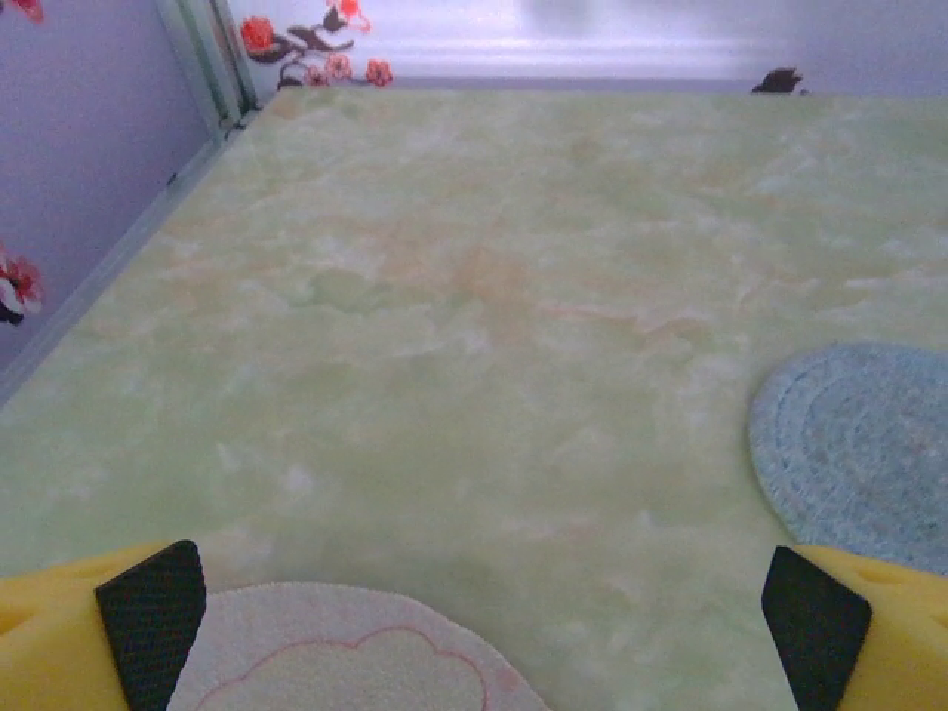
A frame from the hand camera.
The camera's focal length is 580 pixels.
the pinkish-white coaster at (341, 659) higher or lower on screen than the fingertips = Lower.
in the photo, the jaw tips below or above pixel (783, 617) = Above.
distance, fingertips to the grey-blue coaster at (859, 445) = 0.16 m.
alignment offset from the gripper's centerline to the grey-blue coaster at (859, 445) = 0.13 m right, 0.05 m down.
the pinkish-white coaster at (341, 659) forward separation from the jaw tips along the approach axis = 0.03 m.
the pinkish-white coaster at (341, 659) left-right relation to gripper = Left.
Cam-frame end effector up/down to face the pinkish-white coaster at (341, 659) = Down.
